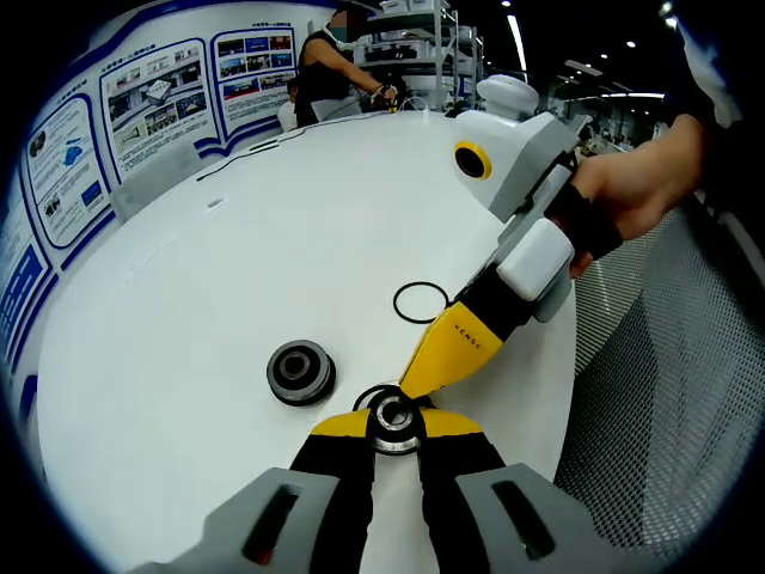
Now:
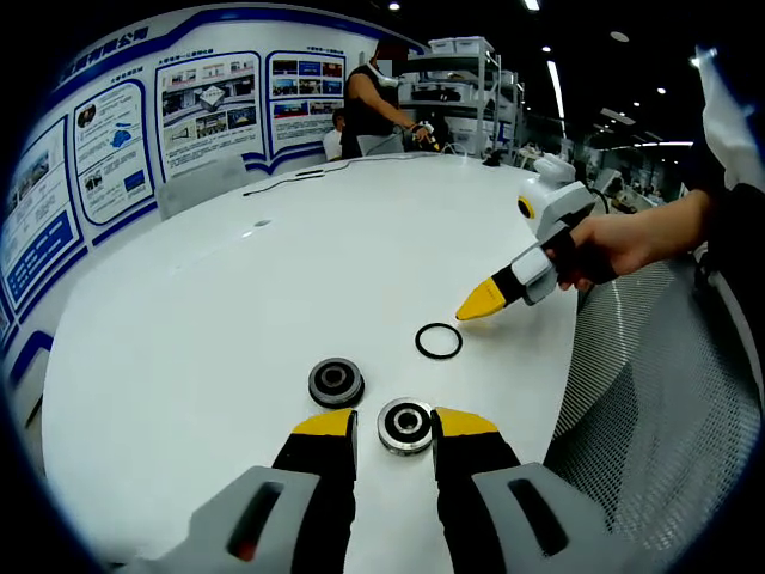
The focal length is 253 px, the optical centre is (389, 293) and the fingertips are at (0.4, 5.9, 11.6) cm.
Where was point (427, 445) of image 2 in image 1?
[414, 445]
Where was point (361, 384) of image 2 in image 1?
[330, 371]
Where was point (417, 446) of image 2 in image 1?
[405, 446]
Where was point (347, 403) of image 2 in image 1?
[316, 397]
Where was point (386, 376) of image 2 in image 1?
[362, 355]
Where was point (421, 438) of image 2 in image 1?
[409, 436]
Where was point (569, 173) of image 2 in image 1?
[532, 100]
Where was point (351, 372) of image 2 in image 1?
[315, 357]
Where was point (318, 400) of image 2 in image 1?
[281, 397]
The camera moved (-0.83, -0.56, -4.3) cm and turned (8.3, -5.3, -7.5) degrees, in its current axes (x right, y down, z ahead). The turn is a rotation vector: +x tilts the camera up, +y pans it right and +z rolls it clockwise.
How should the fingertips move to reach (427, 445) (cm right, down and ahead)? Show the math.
Match in image 1: (414, 445)
Lens distortion: too large to triangulate
Depth ≈ 15.8 cm
Right of the camera ≈ 2.7 cm
Down from the camera ≈ 11.0 cm
Offset = (right, down, depth) - fingertips = (2.7, 11.0, 15.8) - (0.4, 5.9, 11.6) = (2.3, 5.1, 4.2) cm
Between the fingers? no
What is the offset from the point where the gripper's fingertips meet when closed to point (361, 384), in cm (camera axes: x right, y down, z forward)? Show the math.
Match in image 1: (330, 371)
Lens distortion: small
With the camera's turn undone = (330, 371) rotated by (-8.3, 5.3, 7.5) degrees = (339, 404)
Parallax in x = 339 - 361 = -22 px
Pixels from centre = 339 - 389 = -50 px
Depth = (focal length × move right - pixels from centre × move ahead) / parallax = (253 × (-0.83) - (-50) × (-4.3)) / (-22) = (-209.99 - 215) / (-22) = -424.99 / (-22) = 19.3 cm
Right of the camera ≈ -2.3 cm
Down from the camera ≈ 7.3 cm
Offset = (right, down, depth) - fingertips = (-2.3, 7.3, 19.3) - (0.4, 5.9, 11.6) = (-2.7, 1.4, 7.7) cm
Between the fingers? no
